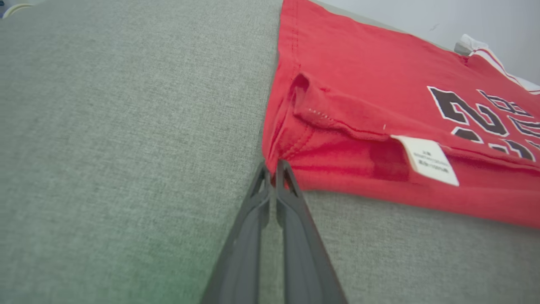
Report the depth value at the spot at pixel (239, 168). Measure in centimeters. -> 11.0 centimeters.
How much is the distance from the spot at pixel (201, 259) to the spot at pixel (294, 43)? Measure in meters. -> 0.178 meters.
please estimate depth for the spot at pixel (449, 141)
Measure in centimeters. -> 13.9 centimeters.
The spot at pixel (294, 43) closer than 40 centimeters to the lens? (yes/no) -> Yes.
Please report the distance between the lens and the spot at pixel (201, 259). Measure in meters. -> 0.088 meters.
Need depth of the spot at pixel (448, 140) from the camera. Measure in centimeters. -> 13.9 centimeters.
